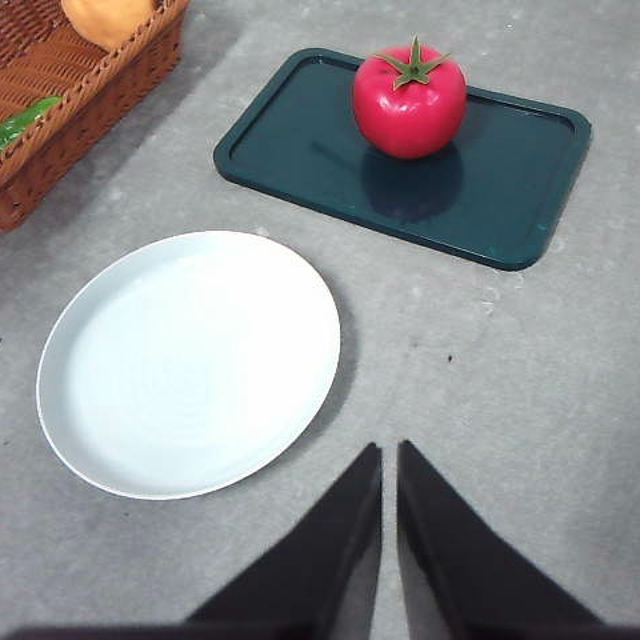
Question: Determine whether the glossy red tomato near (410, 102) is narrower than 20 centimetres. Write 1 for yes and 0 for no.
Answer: 1

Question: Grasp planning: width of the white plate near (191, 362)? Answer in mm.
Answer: ~183 millimetres

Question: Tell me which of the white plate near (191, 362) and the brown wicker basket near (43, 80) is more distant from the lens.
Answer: the brown wicker basket

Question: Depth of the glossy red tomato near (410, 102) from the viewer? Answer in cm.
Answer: ~41.1 centimetres

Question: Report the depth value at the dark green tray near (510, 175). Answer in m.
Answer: ~0.449 metres

